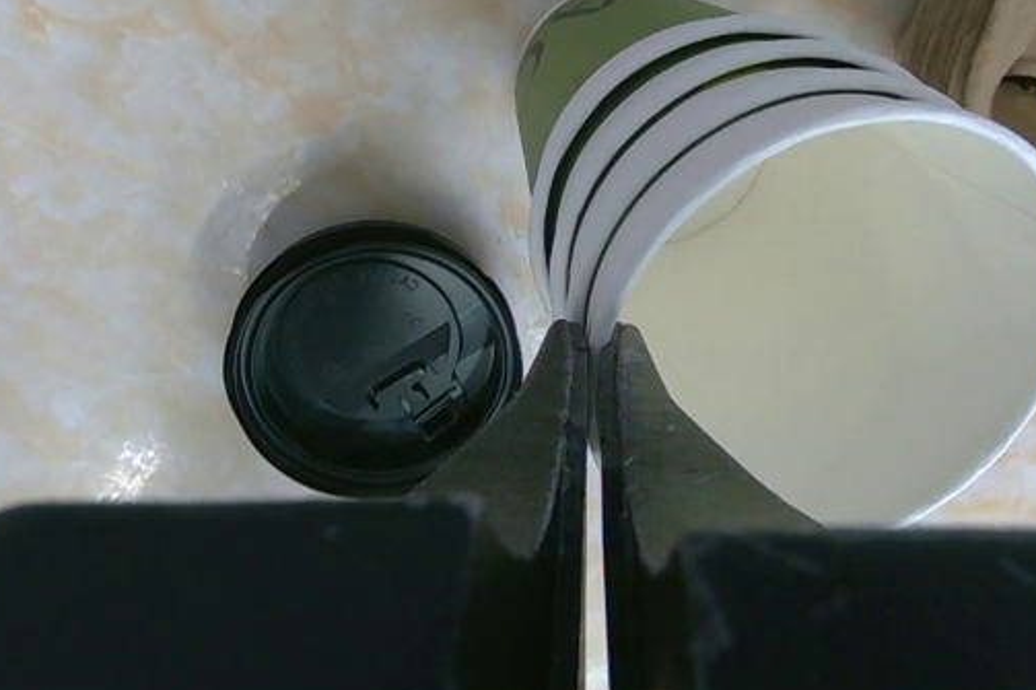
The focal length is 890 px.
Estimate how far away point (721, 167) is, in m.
0.130
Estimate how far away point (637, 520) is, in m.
0.070
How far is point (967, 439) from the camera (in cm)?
16.9
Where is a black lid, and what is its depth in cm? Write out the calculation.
Location: (373, 357)
Opposite edges: (258, 450), (469, 262)
Size in the image = sqrt((469 - 258)^2 + (450 - 262)^2) = 283 px
Actual size: about 9.2 cm
Depth = focal length * actual size / size in the image = 890 * 9.2 / 283 = 28.9 cm
